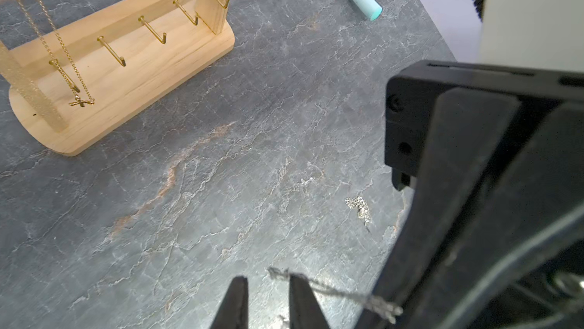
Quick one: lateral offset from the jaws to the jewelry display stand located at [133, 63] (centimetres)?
Roughly 15.0 centimetres to the left for the jewelry display stand located at [133, 63].
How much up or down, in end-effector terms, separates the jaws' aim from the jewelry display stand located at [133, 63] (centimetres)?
Estimate: 2.7 centimetres up.
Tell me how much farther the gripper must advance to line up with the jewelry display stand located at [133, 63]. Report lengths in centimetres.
24.5 centimetres in the pointing direction.
